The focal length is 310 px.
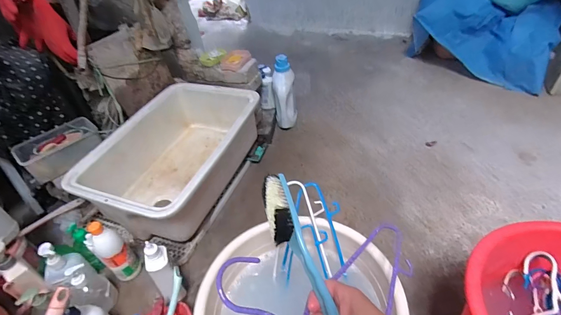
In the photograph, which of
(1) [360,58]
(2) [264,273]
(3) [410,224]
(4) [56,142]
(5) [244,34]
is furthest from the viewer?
(5) [244,34]

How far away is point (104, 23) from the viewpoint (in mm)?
1145

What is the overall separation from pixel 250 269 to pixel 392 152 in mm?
763

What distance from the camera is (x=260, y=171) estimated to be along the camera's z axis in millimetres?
1124

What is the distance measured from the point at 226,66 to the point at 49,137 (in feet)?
2.128

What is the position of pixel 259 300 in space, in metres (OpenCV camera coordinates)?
(-0.039, 0.270, 0.584)

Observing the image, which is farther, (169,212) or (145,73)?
(145,73)

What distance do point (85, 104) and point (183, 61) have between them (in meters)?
0.422

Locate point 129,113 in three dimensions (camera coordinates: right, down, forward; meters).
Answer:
(-0.549, -0.161, 1.126)

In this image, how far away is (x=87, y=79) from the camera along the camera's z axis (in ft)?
3.460

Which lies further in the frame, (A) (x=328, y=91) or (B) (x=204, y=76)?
(A) (x=328, y=91)

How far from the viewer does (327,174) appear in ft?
3.612

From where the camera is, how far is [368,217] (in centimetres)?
95.8

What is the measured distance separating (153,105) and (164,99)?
0.044 metres

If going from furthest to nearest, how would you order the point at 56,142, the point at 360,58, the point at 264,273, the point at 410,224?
the point at 360,58 → the point at 56,142 → the point at 410,224 → the point at 264,273

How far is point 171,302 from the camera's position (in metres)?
0.731

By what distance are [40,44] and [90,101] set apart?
235 mm

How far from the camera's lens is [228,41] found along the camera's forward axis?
209.6 centimetres

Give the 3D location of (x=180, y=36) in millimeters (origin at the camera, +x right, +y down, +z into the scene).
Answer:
(-378, -458, 1172)

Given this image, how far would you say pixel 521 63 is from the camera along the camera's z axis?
1370 mm

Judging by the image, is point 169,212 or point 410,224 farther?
point 410,224

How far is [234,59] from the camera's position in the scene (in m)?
1.181

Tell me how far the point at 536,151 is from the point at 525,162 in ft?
0.229
